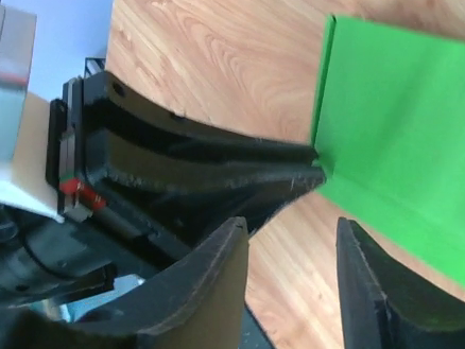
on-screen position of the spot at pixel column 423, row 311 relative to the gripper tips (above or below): below
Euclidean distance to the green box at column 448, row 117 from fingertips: 0.097 m
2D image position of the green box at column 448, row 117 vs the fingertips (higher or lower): higher
